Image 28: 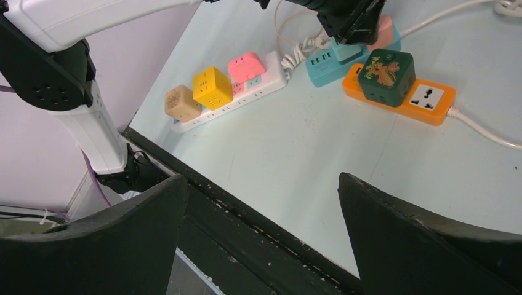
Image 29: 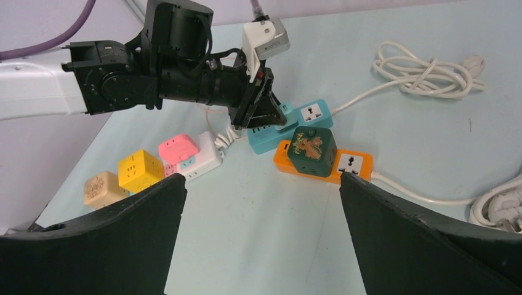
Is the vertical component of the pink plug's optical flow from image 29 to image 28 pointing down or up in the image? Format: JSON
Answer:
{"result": "up"}
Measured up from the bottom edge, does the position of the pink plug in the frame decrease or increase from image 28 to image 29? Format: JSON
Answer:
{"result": "decrease"}
